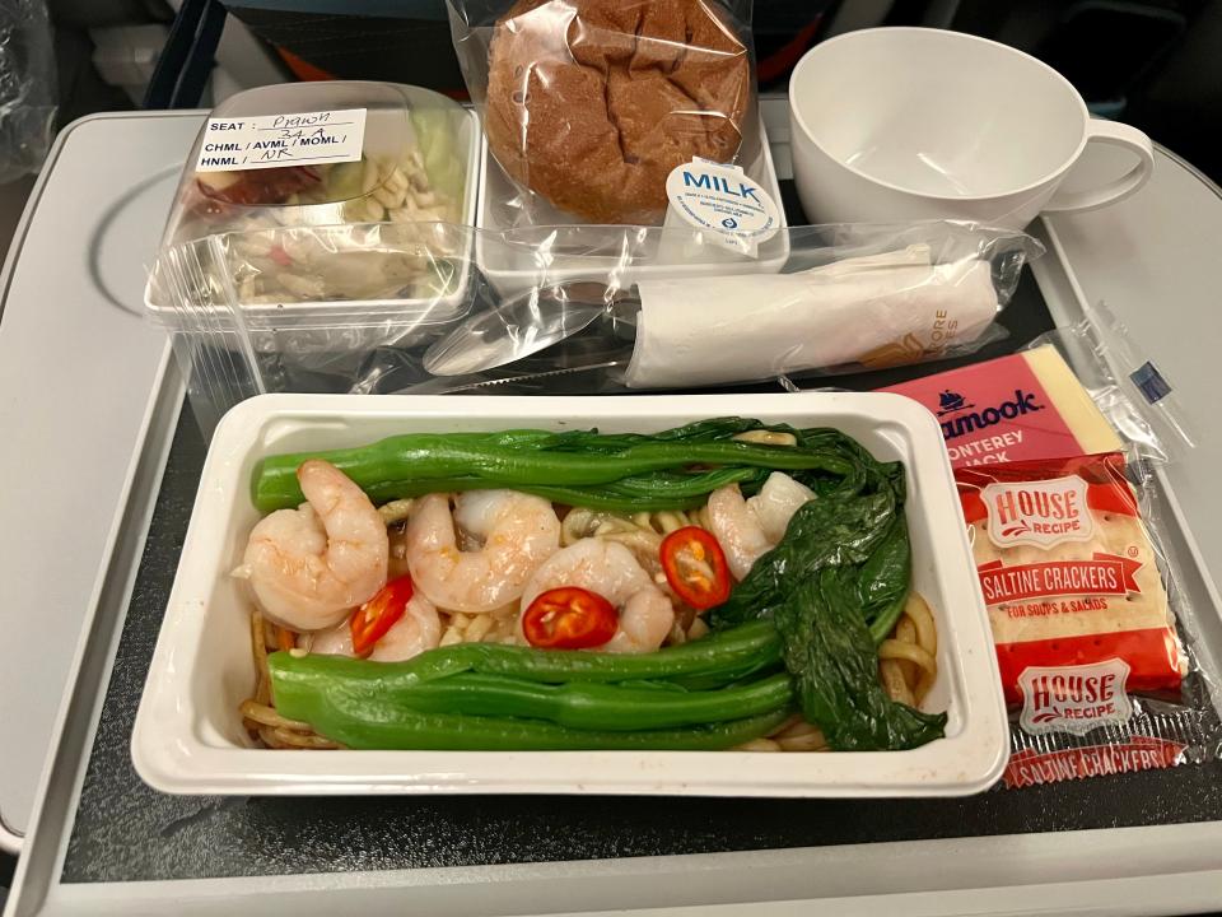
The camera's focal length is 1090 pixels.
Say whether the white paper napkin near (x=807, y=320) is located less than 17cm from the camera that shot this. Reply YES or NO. NO
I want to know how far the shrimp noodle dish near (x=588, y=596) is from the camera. Depth: 24.7cm.
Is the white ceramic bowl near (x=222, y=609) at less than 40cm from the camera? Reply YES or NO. YES
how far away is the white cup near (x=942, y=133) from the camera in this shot Estimated at 36.2cm.
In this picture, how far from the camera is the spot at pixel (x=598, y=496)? Close to 26.9cm.
